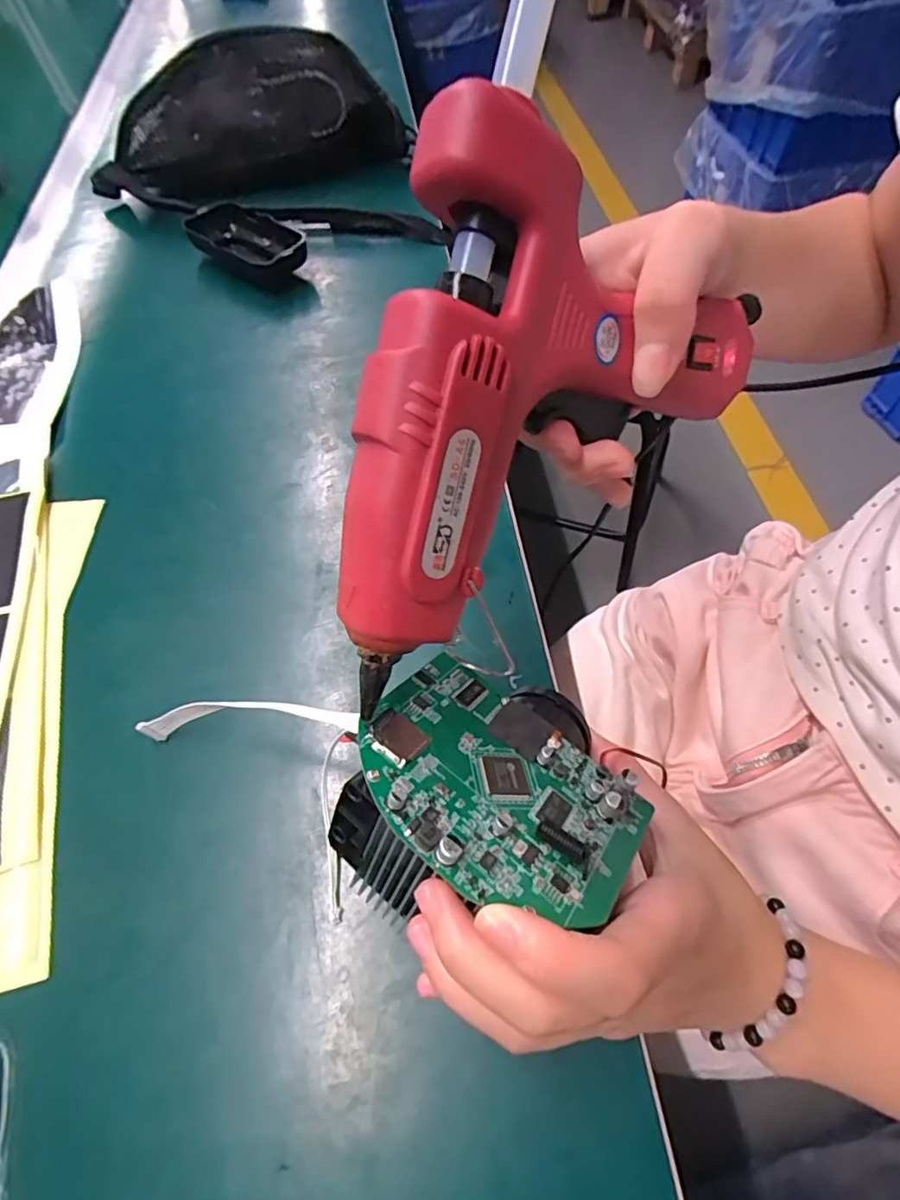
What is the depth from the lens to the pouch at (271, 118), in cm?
49.7
